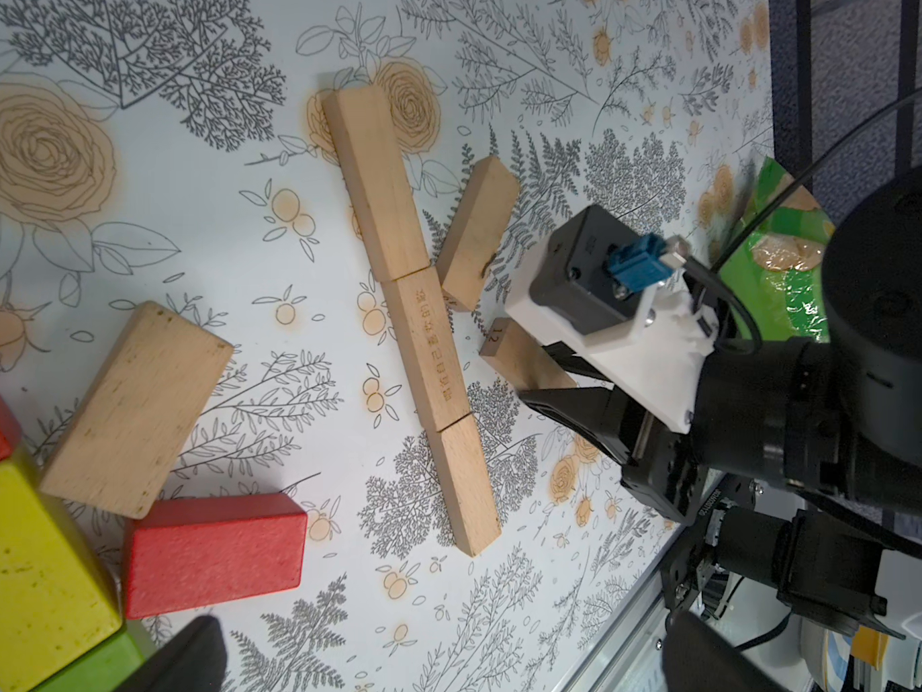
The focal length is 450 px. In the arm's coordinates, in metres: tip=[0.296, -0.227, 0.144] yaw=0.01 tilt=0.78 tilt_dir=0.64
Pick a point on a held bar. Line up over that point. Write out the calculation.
Held bar: at (512, 353)
Going straight down, the gripper lands at: (276, 510)
Error right in the picture ≈ 0.142 m
Error up in the picture ≈ 0.056 m
Picture right, in the arm's axes = (cos(yaw), sin(yaw)) = (cos(0.01), sin(0.01)) = (1.000, 0.010)
Picture up, in the arm's axes = (-sin(yaw), cos(yaw)) = (-0.010, 1.000)
Move = error right × picture right + error up × picture up = 0.142 × (1.000, 0.010) + 0.056 × (-0.010, 1.000) = (0.141, 0.057) m
New position = tip + move = (0.296, -0.227) + (0.141, 0.057) = (0.437, -0.170) m
Distance to move = √(0.141² + 0.057²) = 0.152 m
Lined up to begin with (within 0.02 m)? 0.152 ≥ 0.02, so no
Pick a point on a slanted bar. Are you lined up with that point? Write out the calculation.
Slanted bar: at (481, 234)
Going straight down, the gripper lands at: (276, 510)
Error right in the picture ≈ 0.111 m
Error up in the picture ≈ 0.115 m
Picture right, in the arm's axes = (cos(yaw), sin(yaw)) = (cos(0.01), sin(0.01)) = (1.000, 0.010)
Picture up, in the arm's axes = (-sin(yaw), cos(yaw)) = (-0.010, 1.000)
Move = error right × picture right + error up × picture up = 0.111 × (1.000, 0.010) + 0.115 × (-0.010, 1.000) = (0.110, 0.116) m
New position = tip + move = (0.296, -0.227) + (0.110, 0.116) = (0.406, -0.111) m
Distance to move = √(0.110² + 0.116²) = 0.160 m
Lined up (within 0.02 m)? 0.160 ≥ 0.02, so no
